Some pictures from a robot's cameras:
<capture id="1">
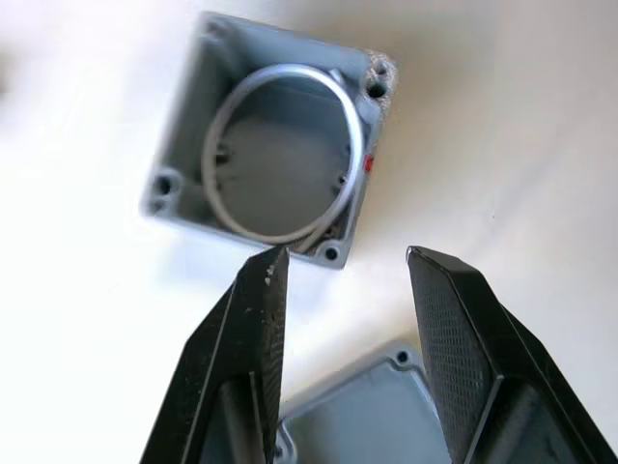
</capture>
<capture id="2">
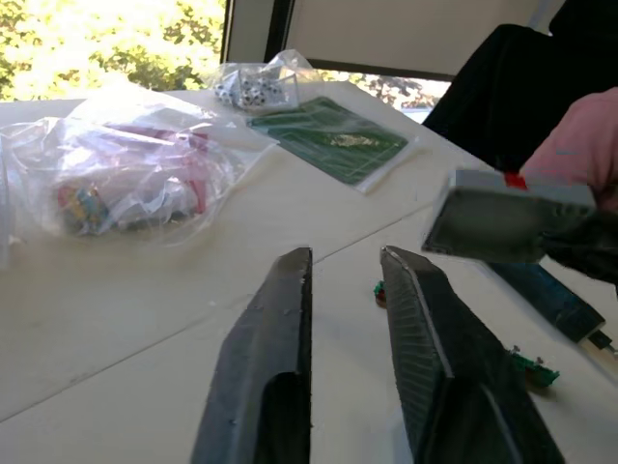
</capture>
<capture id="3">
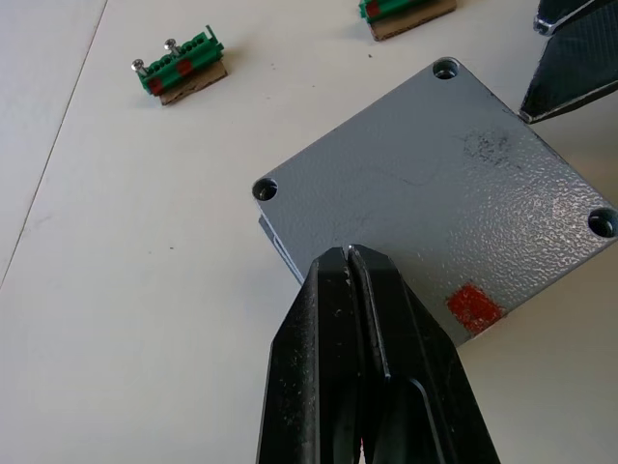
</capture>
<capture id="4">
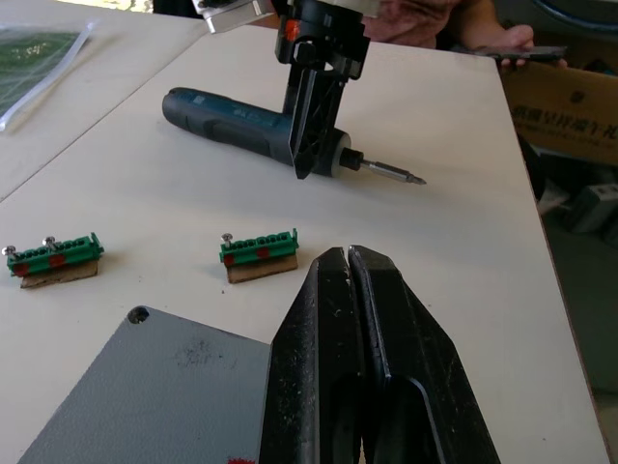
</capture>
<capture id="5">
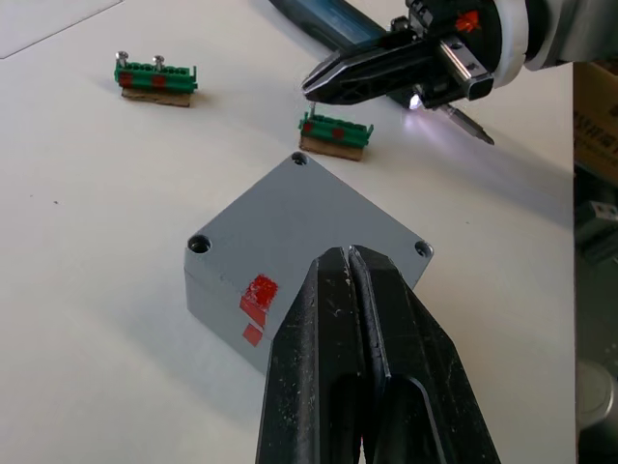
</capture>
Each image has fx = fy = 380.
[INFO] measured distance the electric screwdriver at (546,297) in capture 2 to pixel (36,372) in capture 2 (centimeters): 45
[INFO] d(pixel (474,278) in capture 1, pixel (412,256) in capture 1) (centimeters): 2
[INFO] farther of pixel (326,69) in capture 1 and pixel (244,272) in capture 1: pixel (326,69) in capture 1
